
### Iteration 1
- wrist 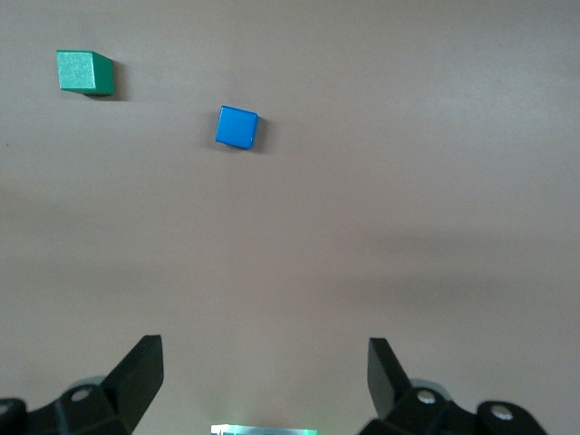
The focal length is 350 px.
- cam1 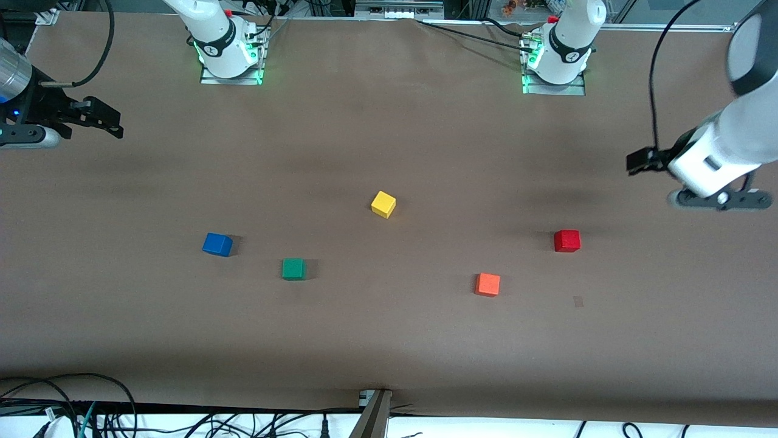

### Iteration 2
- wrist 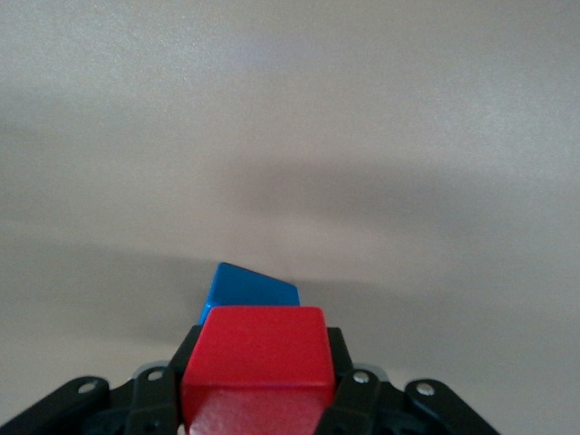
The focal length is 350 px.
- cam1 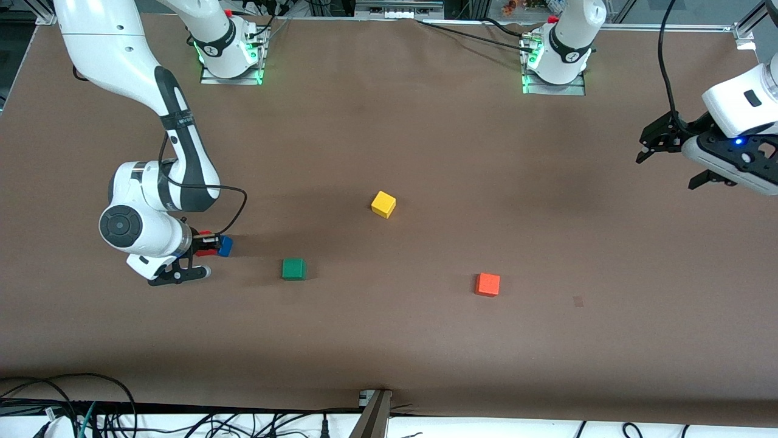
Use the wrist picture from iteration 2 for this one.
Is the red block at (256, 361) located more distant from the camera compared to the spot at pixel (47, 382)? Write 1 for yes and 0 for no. 0
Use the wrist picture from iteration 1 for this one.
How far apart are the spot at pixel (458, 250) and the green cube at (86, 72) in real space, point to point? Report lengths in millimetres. 608
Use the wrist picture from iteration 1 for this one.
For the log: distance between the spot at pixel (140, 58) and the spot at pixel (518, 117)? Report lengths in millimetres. 571
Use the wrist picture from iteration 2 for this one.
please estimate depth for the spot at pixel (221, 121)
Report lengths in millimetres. 188
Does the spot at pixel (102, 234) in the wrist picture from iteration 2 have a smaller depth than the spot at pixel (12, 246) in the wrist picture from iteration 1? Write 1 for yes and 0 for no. 1
